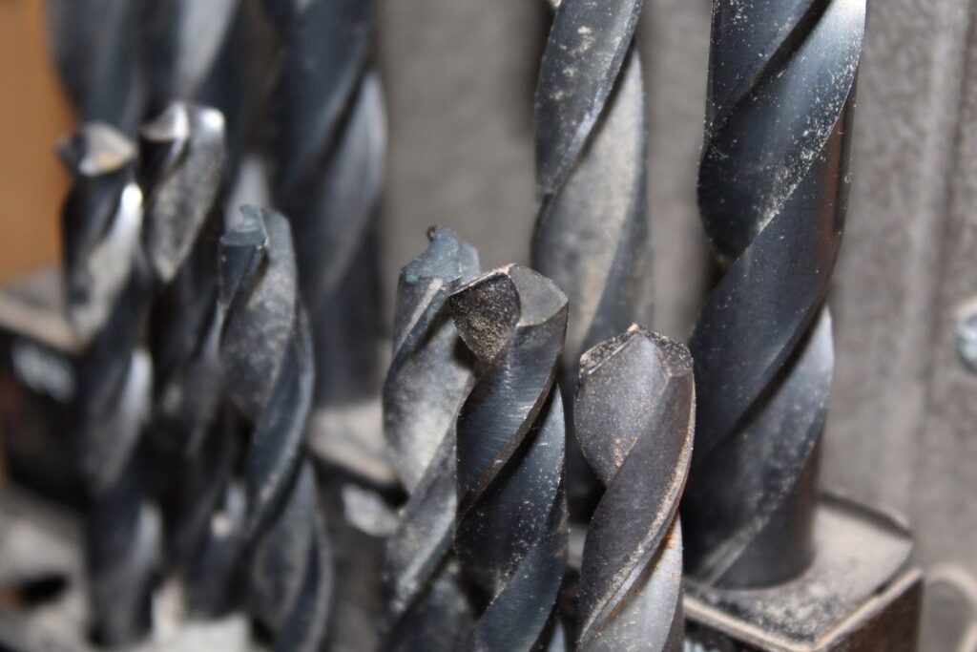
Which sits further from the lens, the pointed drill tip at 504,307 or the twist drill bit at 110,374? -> twist drill bit
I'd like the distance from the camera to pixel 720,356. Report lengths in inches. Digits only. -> 6.4
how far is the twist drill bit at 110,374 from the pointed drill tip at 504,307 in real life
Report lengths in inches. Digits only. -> 2.3
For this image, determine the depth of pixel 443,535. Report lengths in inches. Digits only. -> 6.6
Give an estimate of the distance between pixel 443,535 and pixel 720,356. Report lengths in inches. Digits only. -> 1.0
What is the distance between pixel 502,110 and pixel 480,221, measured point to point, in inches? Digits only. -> 0.5
